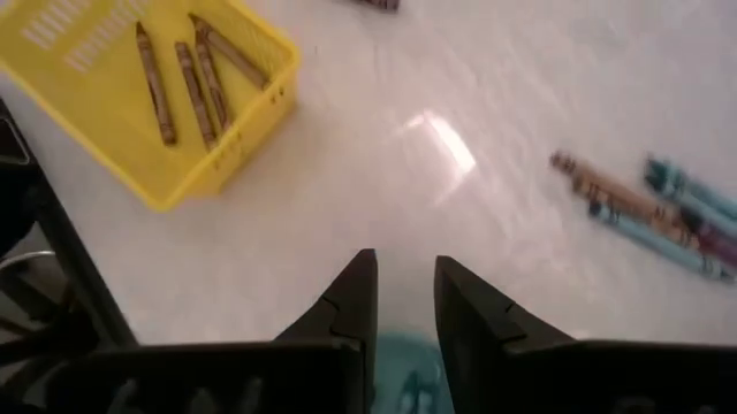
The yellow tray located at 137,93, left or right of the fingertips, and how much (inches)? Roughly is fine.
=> 7in to the left.
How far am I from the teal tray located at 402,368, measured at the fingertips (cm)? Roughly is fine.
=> Roughly 14cm.
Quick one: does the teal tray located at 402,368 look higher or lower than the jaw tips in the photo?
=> Lower.
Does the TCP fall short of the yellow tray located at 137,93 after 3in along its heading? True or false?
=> True.
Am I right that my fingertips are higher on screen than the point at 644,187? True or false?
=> False.
